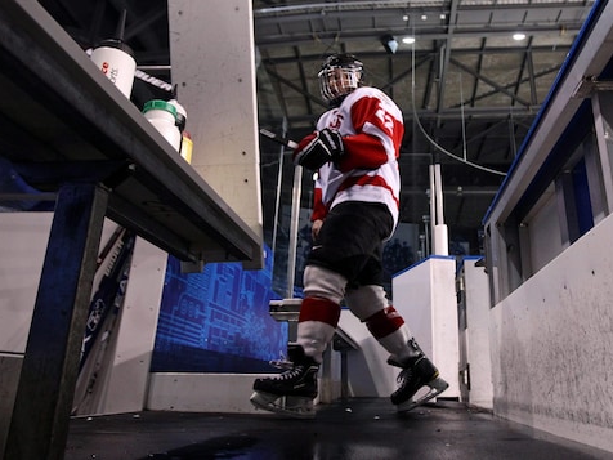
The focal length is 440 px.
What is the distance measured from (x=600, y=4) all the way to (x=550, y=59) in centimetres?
418

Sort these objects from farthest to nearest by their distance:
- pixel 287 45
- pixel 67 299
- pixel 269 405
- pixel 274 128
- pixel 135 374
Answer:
pixel 274 128, pixel 287 45, pixel 135 374, pixel 269 405, pixel 67 299

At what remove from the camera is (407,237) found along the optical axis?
23.9 feet

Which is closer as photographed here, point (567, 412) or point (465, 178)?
point (567, 412)

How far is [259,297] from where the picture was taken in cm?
410

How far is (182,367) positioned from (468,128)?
4.75 metres

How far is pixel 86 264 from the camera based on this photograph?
0.57m

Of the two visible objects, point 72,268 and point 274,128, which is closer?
point 72,268

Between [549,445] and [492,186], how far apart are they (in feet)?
20.5

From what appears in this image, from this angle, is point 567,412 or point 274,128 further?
point 274,128

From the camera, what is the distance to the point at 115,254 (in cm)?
225

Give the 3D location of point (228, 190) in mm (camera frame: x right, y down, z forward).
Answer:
(-193, -100, 1119)

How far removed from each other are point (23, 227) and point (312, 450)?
2.11 m

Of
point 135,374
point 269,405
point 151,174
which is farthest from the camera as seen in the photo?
point 135,374

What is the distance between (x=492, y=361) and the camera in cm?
174

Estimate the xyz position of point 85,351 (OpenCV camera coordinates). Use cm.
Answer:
(-101, 56, 211)

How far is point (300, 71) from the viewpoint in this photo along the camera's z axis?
467 cm

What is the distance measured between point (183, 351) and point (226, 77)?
1.74 m

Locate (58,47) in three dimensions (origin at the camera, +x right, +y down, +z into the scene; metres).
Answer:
(-0.26, -0.19, 0.48)

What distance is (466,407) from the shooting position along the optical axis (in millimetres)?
2146

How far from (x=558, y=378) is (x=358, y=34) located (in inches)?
135

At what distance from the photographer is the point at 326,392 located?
2.51 meters

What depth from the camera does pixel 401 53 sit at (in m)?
4.32
